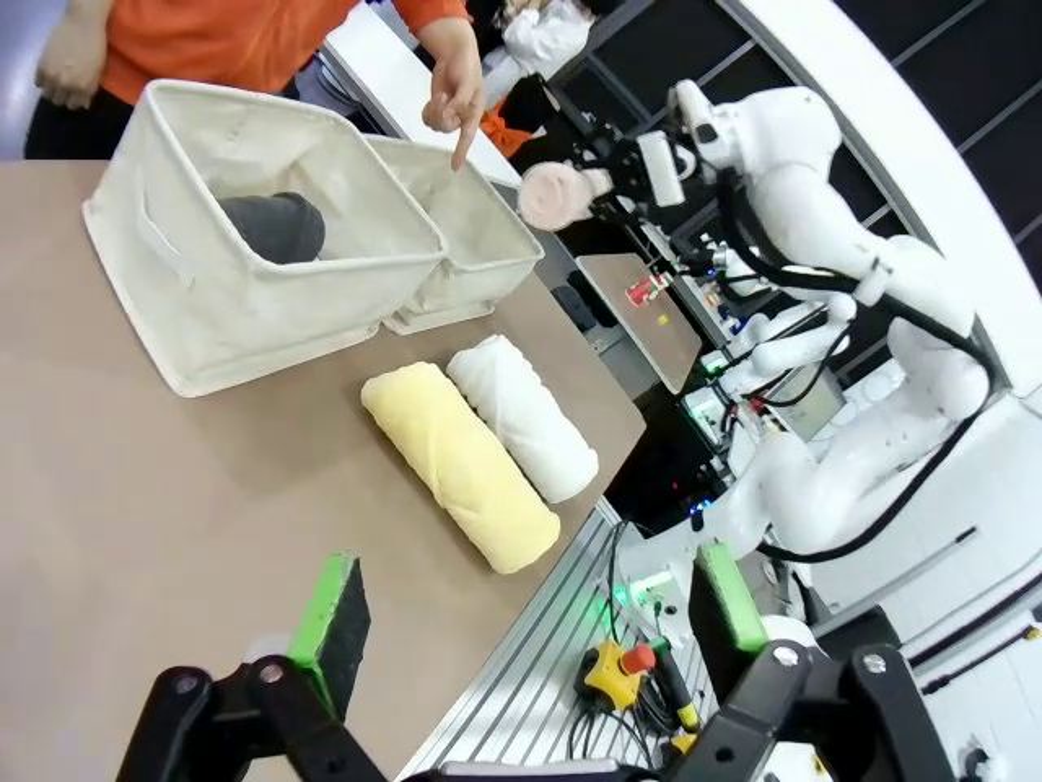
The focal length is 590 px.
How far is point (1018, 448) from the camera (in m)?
2.96
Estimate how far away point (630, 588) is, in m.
0.98
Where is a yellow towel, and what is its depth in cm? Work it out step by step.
Location: (453, 452)
Edge pixels: (391, 371), (535, 558)
Span in the image = sqrt((535 - 391)^2 + (558 - 371)^2) = 236 px
True span ≈ 21.5 cm
Distance = focal length * true span / span in the image = 590 * 21.5 / 236 = 53.8 cm
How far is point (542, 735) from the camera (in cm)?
65.6
